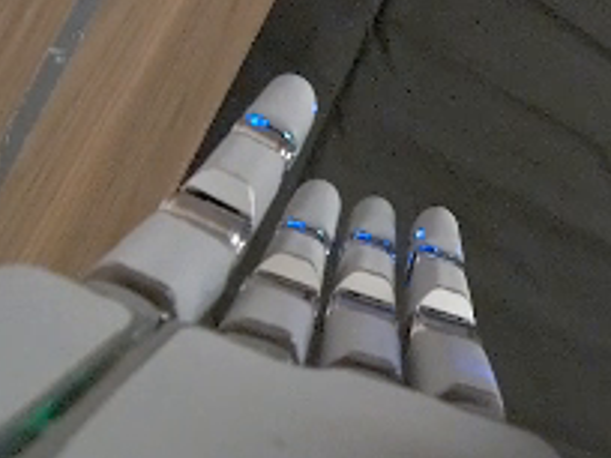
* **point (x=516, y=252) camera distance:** 66 centimeters
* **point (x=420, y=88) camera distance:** 64 centimeters
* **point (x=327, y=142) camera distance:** 64 centimeters
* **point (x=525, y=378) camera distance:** 67 centimeters
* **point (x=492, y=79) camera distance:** 64 centimeters
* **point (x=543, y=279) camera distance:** 66 centimeters
